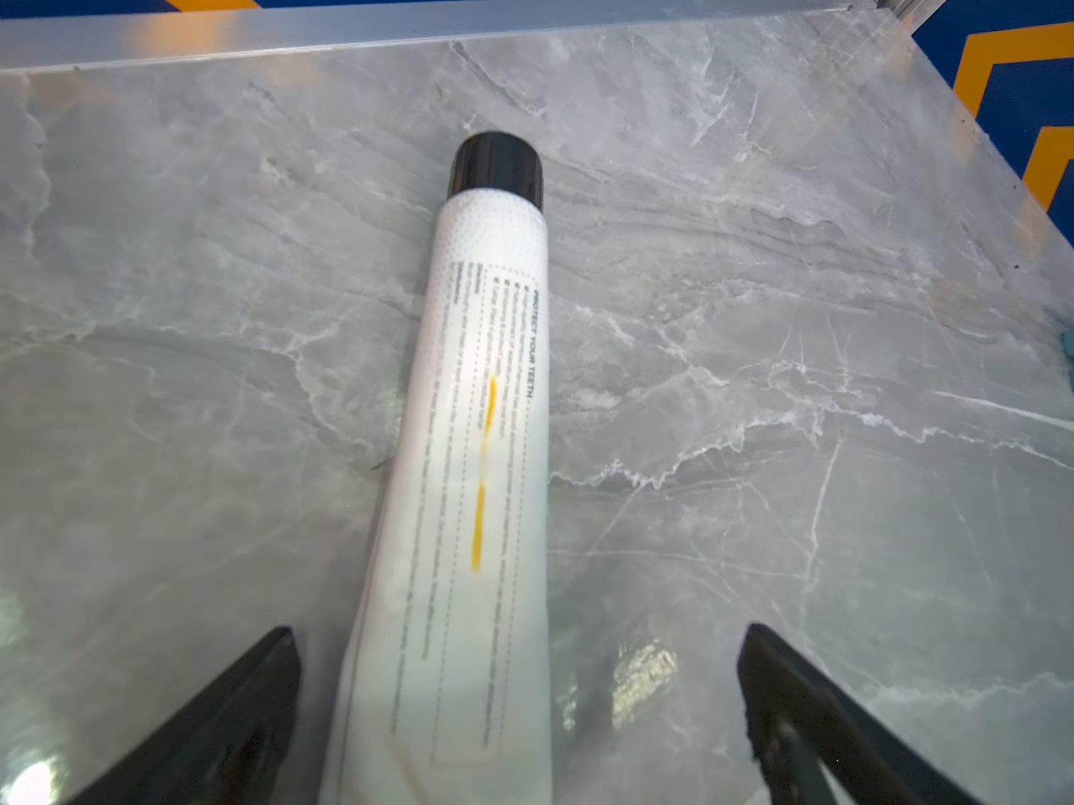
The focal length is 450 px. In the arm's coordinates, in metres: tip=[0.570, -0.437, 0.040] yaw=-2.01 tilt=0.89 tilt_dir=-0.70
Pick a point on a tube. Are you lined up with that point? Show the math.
Tube: at (439, 733)
Going straight down, the gripper lands at: (516, 647)
Offset right in the picture ≈ -0.016 m
Offset up in the picture ≈ -0.014 m
Picture right, in the arm's axes = (cos(yaw), sin(yaw)) = (cos(-2.01), sin(-2.01)) = (-0.425, -0.905)
Picture up, in the arm's axes = (-sin(yaw), cos(yaw)) = (0.905, -0.425)
Move = offset right × picture right + offset up × picture up = -0.016 × (-0.425, -0.905) + (-0.014) × (0.905, -0.425) = (-0.006, 0.020) m
Target = tip + move = (0.570, -0.437) + (-0.006, 0.020) = (0.564, -0.417) m
Distance to move = √((-0.006)² + 0.020²) = 0.021 m
Lined up (within 0.02 m)? 0.021 ≥ 0.02, so no
